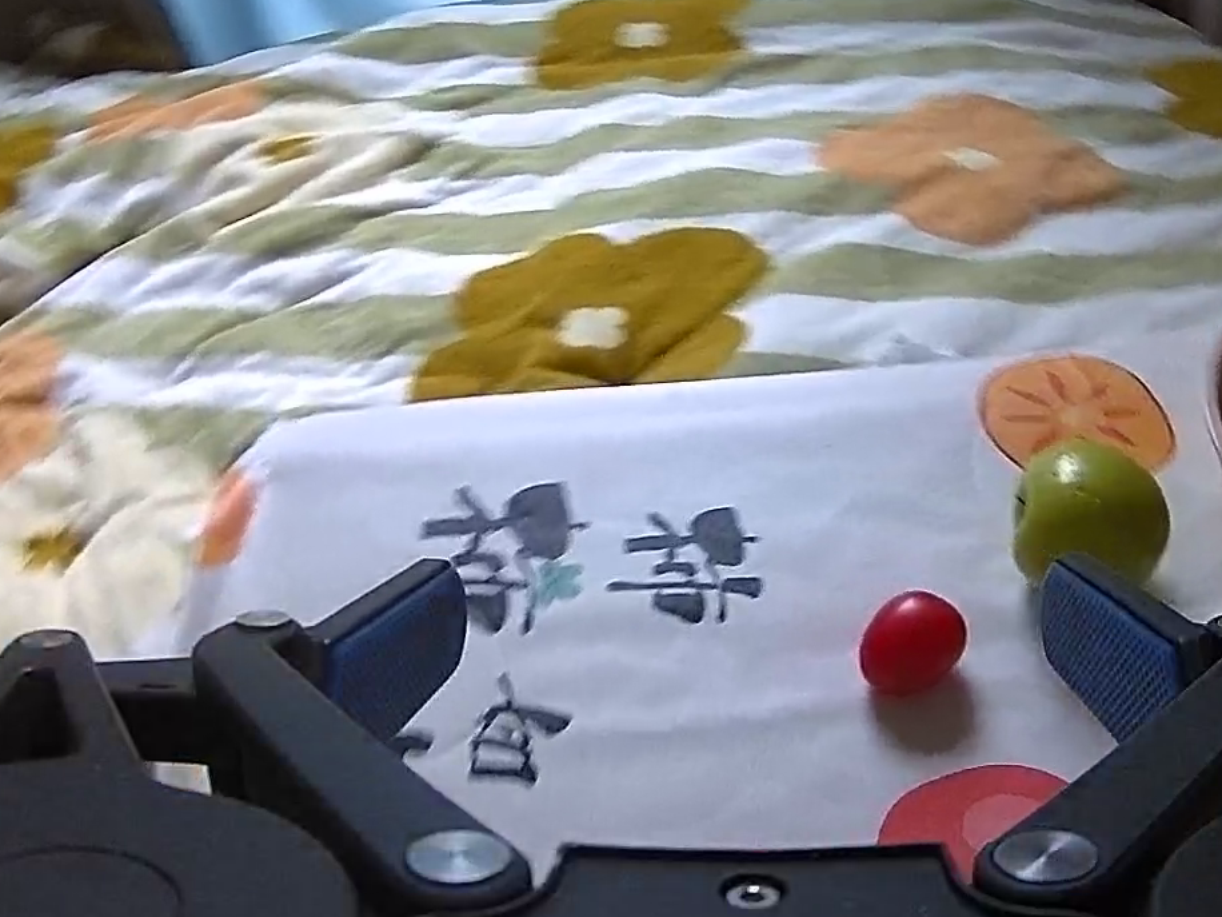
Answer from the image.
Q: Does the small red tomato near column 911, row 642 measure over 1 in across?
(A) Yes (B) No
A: (A) Yes
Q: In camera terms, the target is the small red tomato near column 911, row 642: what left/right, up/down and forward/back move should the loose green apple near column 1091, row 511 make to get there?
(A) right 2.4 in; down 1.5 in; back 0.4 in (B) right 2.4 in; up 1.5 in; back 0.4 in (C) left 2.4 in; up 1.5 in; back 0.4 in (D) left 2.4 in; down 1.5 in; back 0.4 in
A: (D) left 2.4 in; down 1.5 in; back 0.4 in
